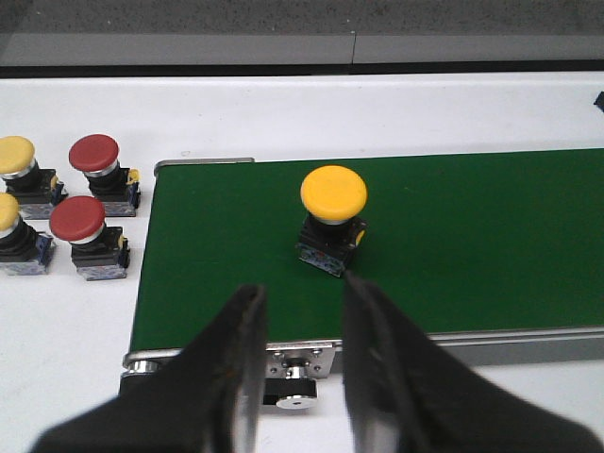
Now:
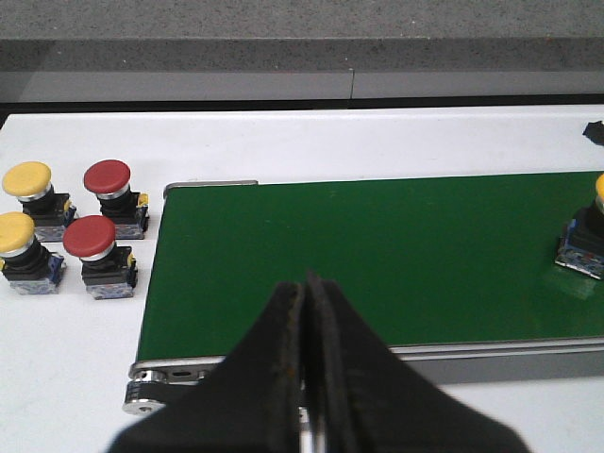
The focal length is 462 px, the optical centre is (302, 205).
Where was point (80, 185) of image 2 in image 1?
[66, 161]
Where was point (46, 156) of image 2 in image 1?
[29, 126]
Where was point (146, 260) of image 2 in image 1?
[139, 240]
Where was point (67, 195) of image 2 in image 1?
[53, 171]
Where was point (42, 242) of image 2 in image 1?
[29, 219]
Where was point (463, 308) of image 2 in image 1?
[468, 296]
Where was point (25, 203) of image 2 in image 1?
[8, 181]
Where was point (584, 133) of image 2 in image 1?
[596, 103]
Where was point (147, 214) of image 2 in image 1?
[139, 190]
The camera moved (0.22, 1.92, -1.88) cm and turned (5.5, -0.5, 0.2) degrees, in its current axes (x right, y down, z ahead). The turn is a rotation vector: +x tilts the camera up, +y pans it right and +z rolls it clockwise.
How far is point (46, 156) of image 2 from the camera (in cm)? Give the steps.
Same point in image 1: (29, 126)
Lens distortion: small
Without the rotation = (29, 126) rotated by (-5.5, 0.5, -0.2) degrees = (37, 172)
Parallax in y = 172 - 156 = 16 px
Pixels from centre = 172 - 205 = -33 px
Depth = (focal length * move down - pixels from centre * move ahead) / parallax = (462 * 1.92 - (-33) * (-1.88)) / 16 = (887.04 - 62.04) / 16 = 825 / 16 = 51.6 cm
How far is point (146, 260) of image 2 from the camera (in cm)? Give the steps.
Same point in image 1: (139, 240)
Lens distortion: small
Without the rotation = (139, 240) rotated by (-5.5, 0.5, -0.2) degrees = (142, 285)
Parallax in y = 285 - 260 = 25 px
Pixels from centre = 285 - 205 = 80 px
Depth = (focal length * move down - pixels from centre * move ahead) / parallax = (462 * 1.92 - 80 * (-1.88)) / 25 = (887.04 - (-150.4)) / 25 = 1037.44 / 25 = 41.5 cm
